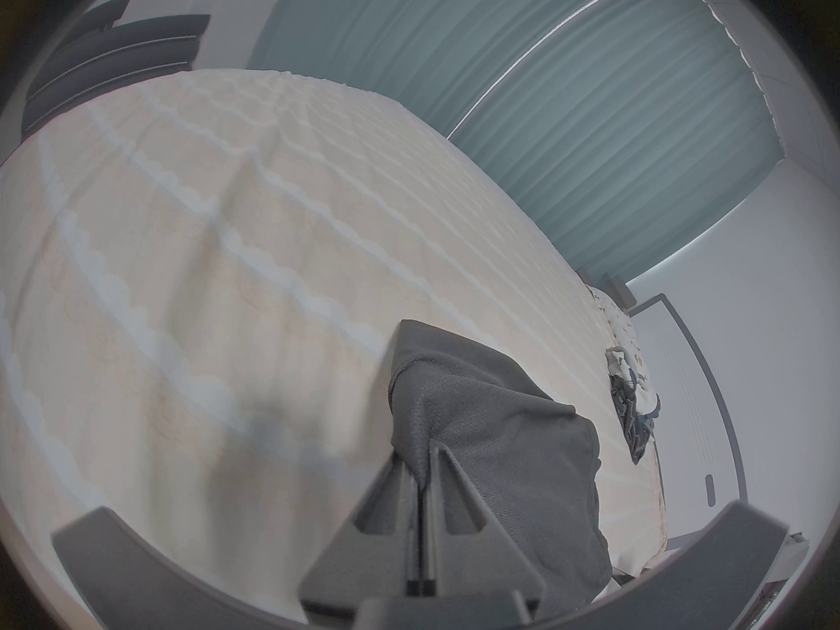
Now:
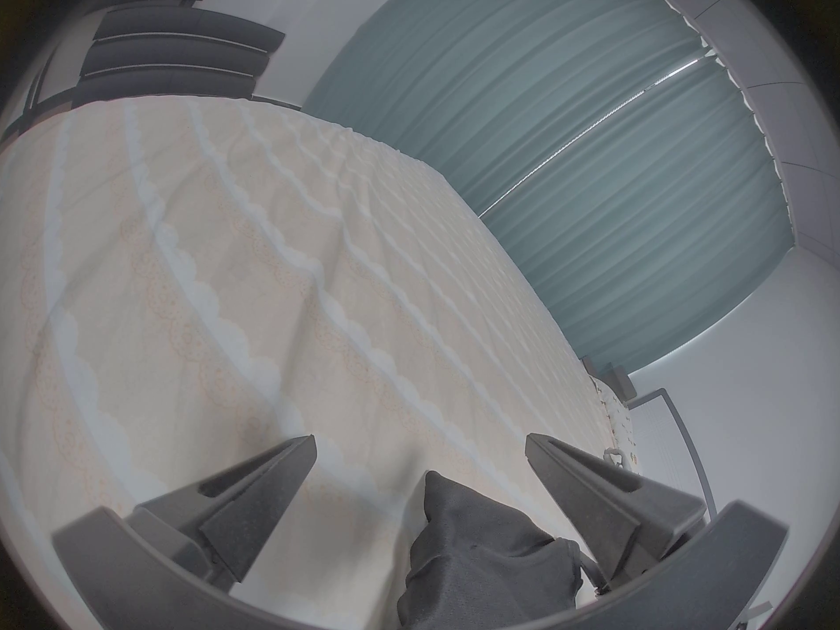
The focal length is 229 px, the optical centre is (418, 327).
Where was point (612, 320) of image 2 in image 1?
[602, 228]
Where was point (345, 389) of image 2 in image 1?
[277, 219]
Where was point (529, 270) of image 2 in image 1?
[509, 185]
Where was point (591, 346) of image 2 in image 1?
[583, 257]
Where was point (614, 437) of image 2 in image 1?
[616, 340]
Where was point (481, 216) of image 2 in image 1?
[449, 135]
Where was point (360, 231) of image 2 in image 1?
[298, 132]
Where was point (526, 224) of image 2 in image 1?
[498, 137]
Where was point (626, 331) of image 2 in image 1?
[618, 239]
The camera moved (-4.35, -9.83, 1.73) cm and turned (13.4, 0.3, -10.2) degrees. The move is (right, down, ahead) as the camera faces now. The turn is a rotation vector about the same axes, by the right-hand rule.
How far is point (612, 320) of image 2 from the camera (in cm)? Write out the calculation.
Same point in image 1: (602, 228)
Lens distortion: too large to triangulate
Depth by eye ≈ 133.7 cm
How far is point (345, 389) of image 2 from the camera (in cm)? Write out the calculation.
Same point in image 1: (277, 219)
Lens distortion: too large to triangulate
Depth by eye ≈ 13.6 cm
